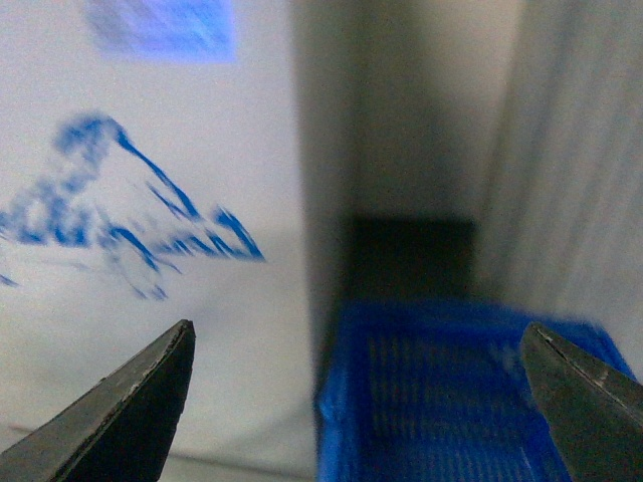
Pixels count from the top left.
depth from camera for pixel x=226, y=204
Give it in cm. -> Depth: 28.4 cm.
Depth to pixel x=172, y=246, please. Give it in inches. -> That's 12.3 in.
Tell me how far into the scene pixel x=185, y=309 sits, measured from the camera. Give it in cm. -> It's about 34.9 cm away.
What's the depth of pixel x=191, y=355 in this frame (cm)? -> It's roughly 9.4 cm from the lens.
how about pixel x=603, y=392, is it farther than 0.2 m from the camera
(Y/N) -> N
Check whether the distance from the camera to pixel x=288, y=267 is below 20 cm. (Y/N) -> N
